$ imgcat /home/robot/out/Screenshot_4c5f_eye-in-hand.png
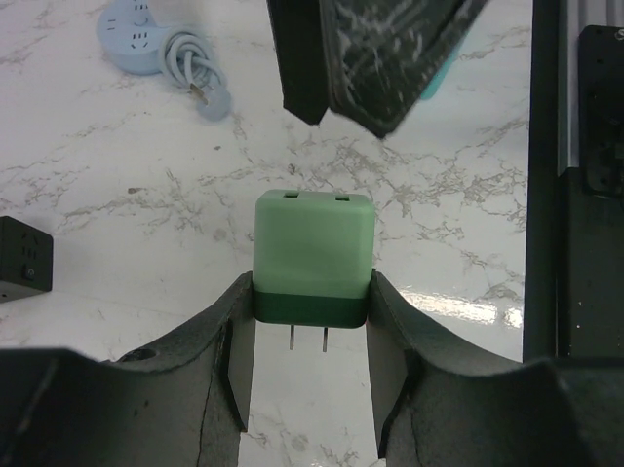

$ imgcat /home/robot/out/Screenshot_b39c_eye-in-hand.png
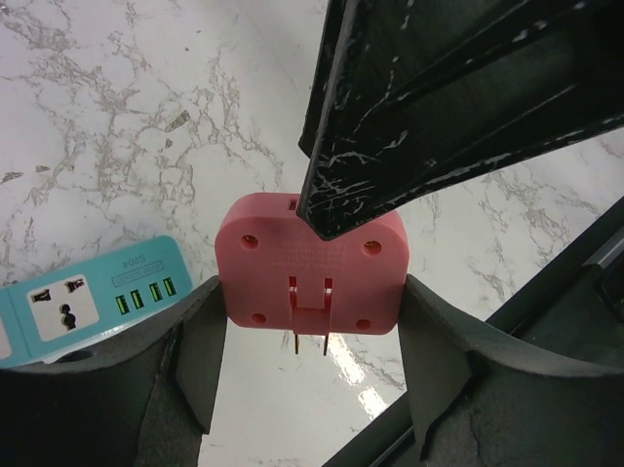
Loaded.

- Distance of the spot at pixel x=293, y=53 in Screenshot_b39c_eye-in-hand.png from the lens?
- 36.8 cm
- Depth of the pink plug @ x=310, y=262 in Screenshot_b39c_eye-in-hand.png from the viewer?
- 12.6 cm
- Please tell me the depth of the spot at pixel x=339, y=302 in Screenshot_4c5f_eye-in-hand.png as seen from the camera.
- 12.9 cm
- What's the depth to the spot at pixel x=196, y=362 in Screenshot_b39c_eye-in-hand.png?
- 10.4 cm
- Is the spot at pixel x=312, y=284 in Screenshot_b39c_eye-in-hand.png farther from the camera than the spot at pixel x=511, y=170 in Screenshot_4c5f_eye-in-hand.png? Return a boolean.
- False
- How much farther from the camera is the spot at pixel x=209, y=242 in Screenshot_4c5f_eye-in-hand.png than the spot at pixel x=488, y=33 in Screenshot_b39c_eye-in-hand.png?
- 29.3 cm
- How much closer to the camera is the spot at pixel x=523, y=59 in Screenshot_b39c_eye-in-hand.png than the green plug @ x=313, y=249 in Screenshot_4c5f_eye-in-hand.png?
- 5.0 cm
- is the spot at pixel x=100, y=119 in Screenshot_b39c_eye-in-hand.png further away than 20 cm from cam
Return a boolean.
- True
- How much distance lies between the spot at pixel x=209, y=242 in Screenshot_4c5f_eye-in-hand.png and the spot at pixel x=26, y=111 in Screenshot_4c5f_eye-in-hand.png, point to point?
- 27.9 cm
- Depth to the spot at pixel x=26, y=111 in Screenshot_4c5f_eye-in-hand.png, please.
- 42.9 cm
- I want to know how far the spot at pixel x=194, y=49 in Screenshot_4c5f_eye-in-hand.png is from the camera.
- 40.1 cm
